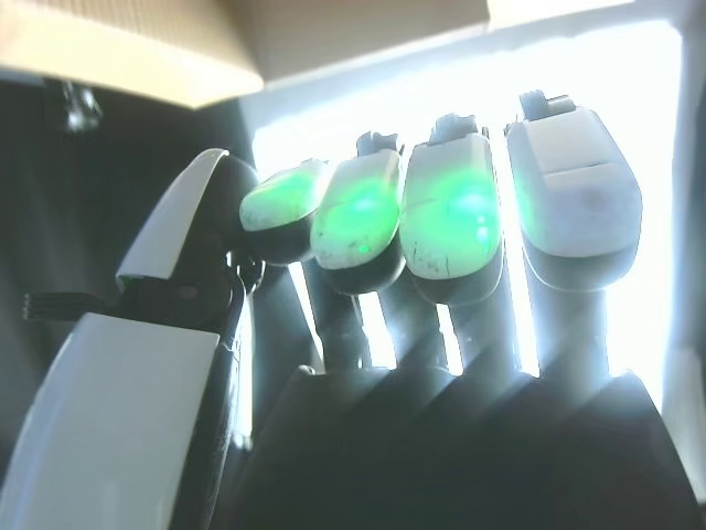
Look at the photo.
1. Need the closer of point column 672, row 53 and point column 33, row 232 to the camera.
a: point column 33, row 232 b: point column 672, row 53
b
2. Kindly provide the distance between point column 594, row 46 and point column 396, row 25.
a: 0.07 m b: 0.15 m c: 0.32 m d: 0.67 m
c
3. How far does point column 396, row 25 lie from the point of view of this shot?
a: 0.22 m b: 0.15 m
a
4. Am I right that point column 594, row 46 is closer to the camera than point column 57, row 240, or not?
a: No b: Yes
b
5. Point column 57, row 240 is how far from point column 672, row 53?
a: 0.97 m b: 0.62 m
a
6. Where along the depth axis is point column 536, row 39, counting from the camera?
a: 1.56 m b: 0.41 m c: 3.04 m d: 0.80 m
b
7. Estimate how far from the lens point column 680, row 45 is.
a: 0.71 m b: 0.37 m
b
